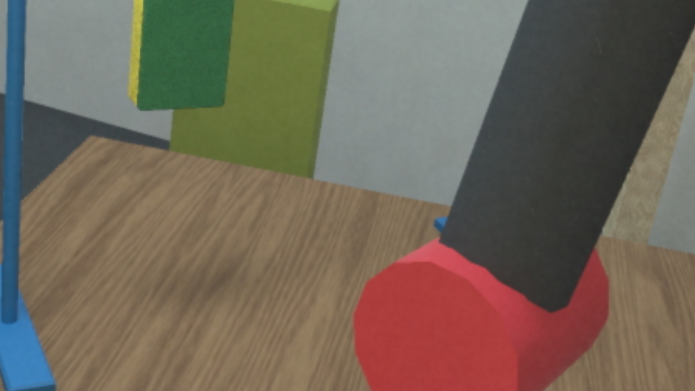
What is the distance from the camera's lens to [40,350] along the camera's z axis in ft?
2.471

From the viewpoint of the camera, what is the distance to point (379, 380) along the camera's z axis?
591mm

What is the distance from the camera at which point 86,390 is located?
2.428 feet

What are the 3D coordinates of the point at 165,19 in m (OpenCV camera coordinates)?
(-0.119, -0.115, 0.701)

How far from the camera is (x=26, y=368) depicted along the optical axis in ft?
2.404

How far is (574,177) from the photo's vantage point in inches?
20.17

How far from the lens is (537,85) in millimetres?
501

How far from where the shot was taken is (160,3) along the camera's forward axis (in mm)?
694

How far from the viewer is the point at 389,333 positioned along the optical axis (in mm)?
577
